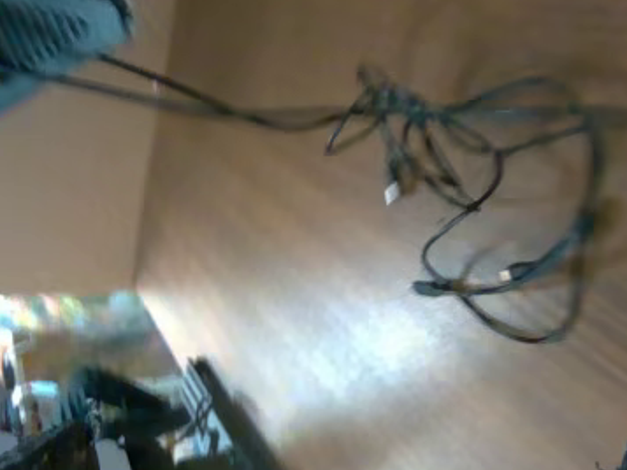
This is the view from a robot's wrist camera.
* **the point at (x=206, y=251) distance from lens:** 818 mm.
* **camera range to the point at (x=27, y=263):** 1013 mm.
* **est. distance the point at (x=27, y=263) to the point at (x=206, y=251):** 390 mm.
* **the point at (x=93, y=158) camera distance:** 1000 mm.
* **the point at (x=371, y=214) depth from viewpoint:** 503 mm.
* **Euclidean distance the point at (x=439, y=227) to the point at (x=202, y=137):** 497 mm.
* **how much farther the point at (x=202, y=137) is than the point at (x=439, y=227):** 406 mm.
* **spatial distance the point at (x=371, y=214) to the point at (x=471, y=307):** 138 mm.
